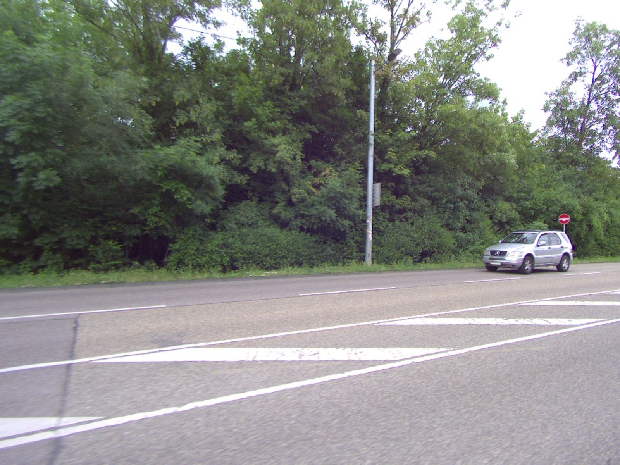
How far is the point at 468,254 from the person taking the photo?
1878 centimetres

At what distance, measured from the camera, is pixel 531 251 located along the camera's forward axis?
15.2 meters

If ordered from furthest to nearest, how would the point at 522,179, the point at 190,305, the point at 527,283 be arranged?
the point at 522,179 → the point at 527,283 → the point at 190,305

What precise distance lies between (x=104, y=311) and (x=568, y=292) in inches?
413

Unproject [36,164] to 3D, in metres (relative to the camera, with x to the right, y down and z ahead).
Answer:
(-6.61, -1.59, 9.65)

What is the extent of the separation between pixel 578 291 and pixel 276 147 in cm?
957

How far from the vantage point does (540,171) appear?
921 inches

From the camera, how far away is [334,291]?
941 centimetres

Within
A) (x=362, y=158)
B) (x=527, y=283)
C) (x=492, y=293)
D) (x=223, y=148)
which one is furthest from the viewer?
(x=362, y=158)

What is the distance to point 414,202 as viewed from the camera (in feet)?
59.3

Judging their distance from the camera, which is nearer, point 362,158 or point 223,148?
point 223,148

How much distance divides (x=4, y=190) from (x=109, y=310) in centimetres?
604

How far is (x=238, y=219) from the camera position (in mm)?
13636

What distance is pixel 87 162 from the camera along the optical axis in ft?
33.8

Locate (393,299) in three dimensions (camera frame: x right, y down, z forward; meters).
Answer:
(1.83, 1.41, 8.23)

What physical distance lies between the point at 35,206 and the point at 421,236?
47.3 ft

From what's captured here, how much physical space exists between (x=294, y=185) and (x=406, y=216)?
613cm

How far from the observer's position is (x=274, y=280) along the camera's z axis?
37.5 feet

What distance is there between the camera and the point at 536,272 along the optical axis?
13.1m

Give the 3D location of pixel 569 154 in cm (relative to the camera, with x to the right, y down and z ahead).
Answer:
(2140, -620, 3028)

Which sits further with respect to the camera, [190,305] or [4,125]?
[4,125]

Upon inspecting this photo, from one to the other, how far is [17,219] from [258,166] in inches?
302

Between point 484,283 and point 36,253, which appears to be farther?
point 36,253
